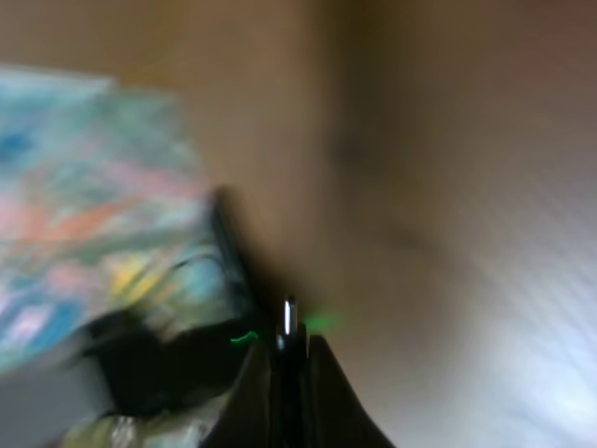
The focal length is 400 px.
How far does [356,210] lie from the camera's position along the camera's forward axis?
26.4 centimetres

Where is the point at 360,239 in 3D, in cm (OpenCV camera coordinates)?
(3.9, 1.0, 26.3)

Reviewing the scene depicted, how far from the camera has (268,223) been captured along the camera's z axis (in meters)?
0.362

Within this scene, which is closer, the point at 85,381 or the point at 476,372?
the point at 476,372

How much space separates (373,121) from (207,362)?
248 millimetres

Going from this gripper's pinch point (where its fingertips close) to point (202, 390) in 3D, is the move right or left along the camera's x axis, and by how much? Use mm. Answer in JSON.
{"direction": "left", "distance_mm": 77}

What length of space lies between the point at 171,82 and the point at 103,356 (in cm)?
38.5

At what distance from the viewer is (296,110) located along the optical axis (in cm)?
30.8

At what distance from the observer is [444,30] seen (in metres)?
0.199

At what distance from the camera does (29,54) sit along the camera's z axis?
617 millimetres

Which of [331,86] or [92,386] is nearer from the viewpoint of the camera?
[331,86]

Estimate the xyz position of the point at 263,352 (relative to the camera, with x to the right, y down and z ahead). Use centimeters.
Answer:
(-0.8, 2.8, 8.7)

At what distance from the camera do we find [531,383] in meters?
0.181

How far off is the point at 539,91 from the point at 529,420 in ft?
0.463

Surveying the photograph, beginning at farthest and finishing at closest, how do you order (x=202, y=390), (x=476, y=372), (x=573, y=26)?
(x=202, y=390), (x=476, y=372), (x=573, y=26)

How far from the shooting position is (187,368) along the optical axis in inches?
13.45

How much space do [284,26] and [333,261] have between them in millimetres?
185

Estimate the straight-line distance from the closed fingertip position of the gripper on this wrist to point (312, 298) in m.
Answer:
0.221

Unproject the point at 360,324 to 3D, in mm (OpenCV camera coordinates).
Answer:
(40, 66, 271)

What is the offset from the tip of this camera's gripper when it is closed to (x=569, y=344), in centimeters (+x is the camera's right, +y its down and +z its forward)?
(11.4, 1.4, 7.2)

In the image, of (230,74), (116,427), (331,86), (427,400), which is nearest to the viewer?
(427,400)

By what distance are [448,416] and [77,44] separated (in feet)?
2.353

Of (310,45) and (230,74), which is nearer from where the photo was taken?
(310,45)

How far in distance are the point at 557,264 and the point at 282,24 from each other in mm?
254

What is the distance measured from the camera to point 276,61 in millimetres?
325

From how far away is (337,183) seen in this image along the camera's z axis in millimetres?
277

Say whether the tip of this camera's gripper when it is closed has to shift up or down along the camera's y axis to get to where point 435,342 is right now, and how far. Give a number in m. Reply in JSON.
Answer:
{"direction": "down", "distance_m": 0.029}
